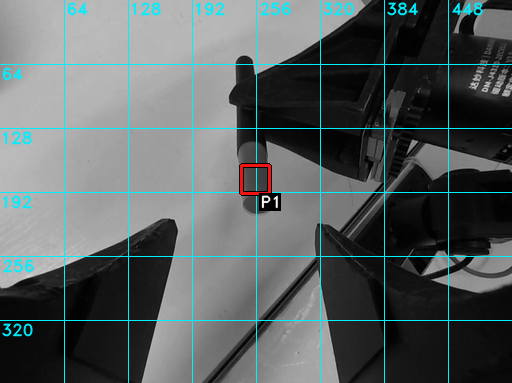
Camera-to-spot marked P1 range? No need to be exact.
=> 161mm.
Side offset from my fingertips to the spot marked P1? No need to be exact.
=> 5mm to the right.
